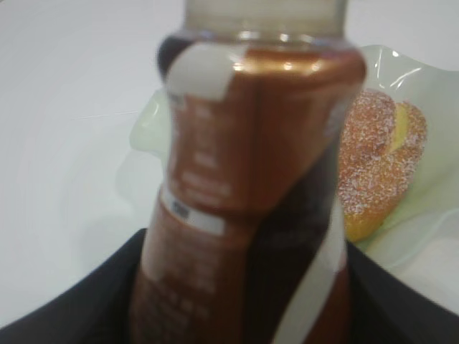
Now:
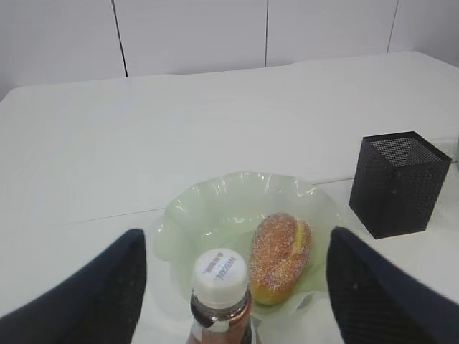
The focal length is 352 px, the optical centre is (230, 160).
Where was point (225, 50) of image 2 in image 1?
out of view
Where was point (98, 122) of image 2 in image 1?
[97, 24]
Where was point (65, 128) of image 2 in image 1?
[56, 31]
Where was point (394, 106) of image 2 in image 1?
out of view
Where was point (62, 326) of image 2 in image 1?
on the gripper
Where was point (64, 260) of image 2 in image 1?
[11, 170]
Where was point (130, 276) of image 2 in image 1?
on the gripper
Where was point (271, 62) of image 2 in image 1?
out of view
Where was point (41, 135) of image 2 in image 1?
[26, 37]
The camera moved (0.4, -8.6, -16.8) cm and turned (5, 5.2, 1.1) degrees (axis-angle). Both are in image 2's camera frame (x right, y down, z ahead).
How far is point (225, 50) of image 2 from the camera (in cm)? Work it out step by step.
Match in image 1: out of view, so can't triangulate
Depth ≈ 99.7 cm
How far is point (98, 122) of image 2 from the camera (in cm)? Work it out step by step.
Match in image 1: (97, 24)
Lens distortion: small
Without the rotation = (97, 24) rotated by (-5, -5.2, -1.1) degrees = (61, 57)
Parallax in y = 57 - 122 = -65 px
Pixels from centre = 57 - 160 = -103 px
Depth = (focal length * move down - pixels from centre * move ahead) / parallax = (352 * (-8.6) - (-103) * (-16.8)) / (-65) = (-3027.2 - 1730.4) / (-65) = -4757.6 / (-65) = 73.2 cm
